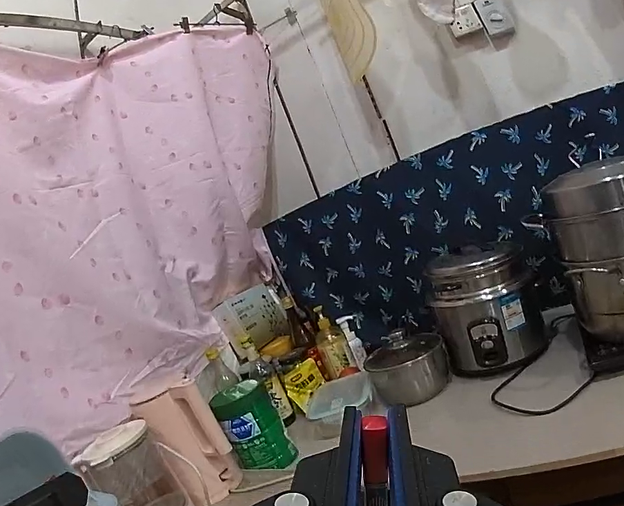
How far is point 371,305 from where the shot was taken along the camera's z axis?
128.2 centimetres

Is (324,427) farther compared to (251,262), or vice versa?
(251,262)

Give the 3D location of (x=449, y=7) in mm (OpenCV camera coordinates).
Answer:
(296, -596, 861)

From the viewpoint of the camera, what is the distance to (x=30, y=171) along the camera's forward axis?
29.26 inches

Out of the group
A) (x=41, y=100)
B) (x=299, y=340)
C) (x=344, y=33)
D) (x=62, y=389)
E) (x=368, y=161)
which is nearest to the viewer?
(x=62, y=389)

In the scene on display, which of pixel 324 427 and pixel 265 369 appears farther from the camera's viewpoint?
pixel 265 369

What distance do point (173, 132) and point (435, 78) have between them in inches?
29.13

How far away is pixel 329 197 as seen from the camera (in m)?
1.231

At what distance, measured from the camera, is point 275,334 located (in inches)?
49.40

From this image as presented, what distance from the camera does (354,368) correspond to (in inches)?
41.83

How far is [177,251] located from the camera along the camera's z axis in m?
1.083

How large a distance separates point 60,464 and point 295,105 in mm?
1189

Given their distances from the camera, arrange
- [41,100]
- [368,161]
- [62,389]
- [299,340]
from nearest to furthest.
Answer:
[62,389], [41,100], [299,340], [368,161]

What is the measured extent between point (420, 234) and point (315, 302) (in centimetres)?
40.4

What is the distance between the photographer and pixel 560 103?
2.888ft

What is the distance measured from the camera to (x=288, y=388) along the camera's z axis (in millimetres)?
1040

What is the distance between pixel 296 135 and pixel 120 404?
0.956m

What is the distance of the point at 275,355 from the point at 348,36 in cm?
86.9

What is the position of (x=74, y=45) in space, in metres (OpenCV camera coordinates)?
(-0.710, -0.625, 1.005)

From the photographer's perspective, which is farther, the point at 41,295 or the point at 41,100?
the point at 41,100

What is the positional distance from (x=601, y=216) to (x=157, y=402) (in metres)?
0.838

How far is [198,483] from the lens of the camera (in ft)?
2.192

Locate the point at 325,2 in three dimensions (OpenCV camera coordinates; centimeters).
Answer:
(1.1, -70.5, 105.1)
